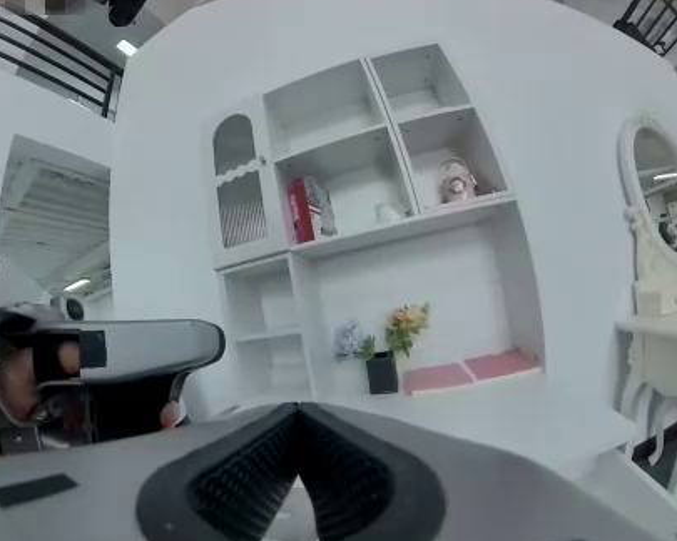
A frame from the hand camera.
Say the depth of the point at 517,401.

51.0 cm

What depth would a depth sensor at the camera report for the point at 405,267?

92.2 cm

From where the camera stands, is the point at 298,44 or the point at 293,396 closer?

The point at 293,396

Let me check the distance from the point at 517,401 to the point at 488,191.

61.3 cm

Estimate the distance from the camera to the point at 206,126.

84.0 cm

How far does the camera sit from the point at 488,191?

75.3 cm

